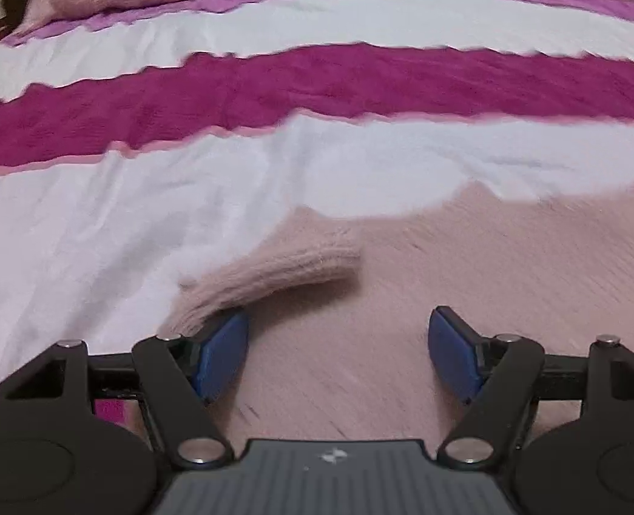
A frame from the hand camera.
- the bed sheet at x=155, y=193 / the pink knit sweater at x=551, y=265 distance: 22.1 cm
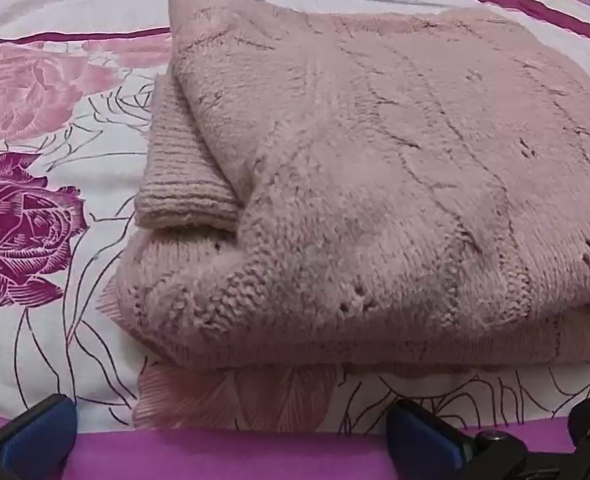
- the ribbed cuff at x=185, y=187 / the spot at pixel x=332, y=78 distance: 7.6 cm
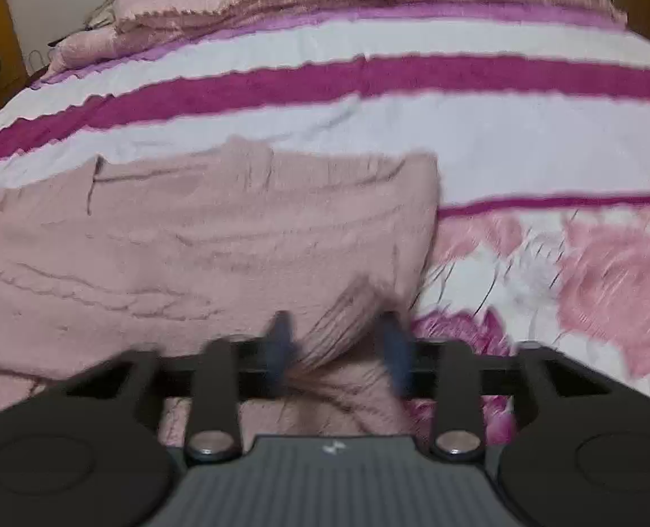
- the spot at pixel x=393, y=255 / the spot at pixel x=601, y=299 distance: 11.8 cm
